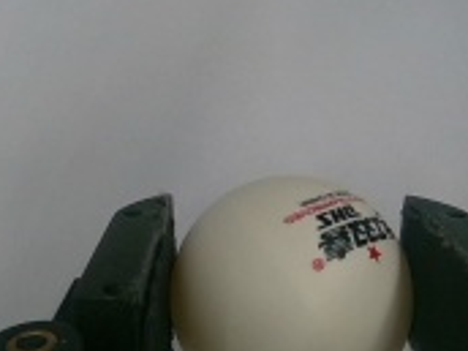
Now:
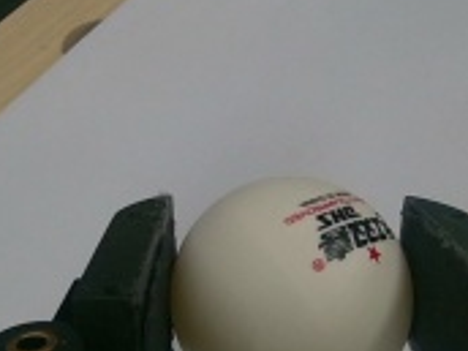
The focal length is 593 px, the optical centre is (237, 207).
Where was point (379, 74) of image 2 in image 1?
out of view
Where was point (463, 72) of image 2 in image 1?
out of view
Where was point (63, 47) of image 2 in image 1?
out of view
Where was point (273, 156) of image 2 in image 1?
out of view
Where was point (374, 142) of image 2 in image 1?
[56, 98]
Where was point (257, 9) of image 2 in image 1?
out of view
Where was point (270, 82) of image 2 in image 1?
out of view
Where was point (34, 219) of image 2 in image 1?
out of view
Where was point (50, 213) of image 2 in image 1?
out of view
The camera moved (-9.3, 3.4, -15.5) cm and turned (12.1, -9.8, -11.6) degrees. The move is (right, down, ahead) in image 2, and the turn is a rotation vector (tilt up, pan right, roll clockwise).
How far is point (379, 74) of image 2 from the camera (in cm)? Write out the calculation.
In image 1: out of view, so can't triangulate
Depth ≈ 35.5 cm
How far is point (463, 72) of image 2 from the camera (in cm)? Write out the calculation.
In image 1: out of view, so can't triangulate
Depth ≈ 34.9 cm
